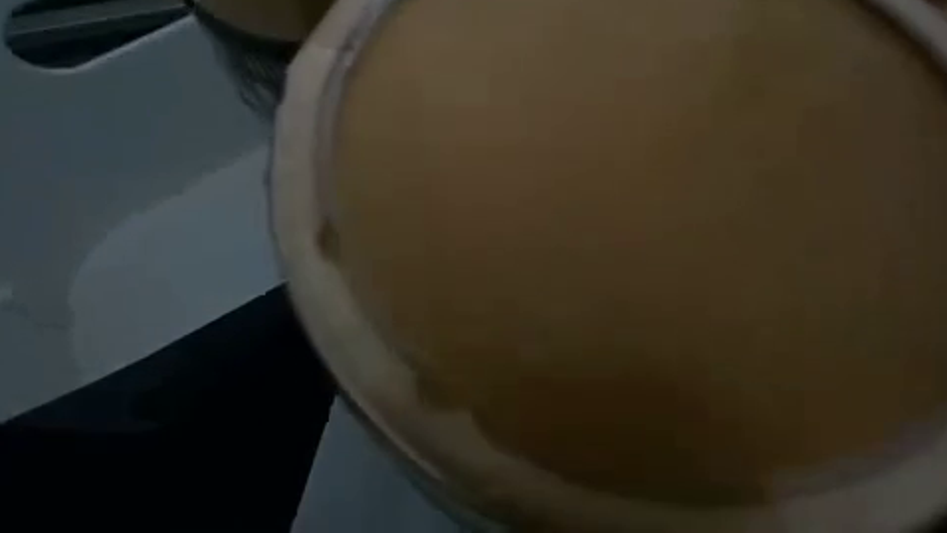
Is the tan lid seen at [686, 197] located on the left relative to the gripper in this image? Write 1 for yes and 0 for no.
0
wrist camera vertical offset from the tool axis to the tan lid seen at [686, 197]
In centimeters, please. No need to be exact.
up by 3
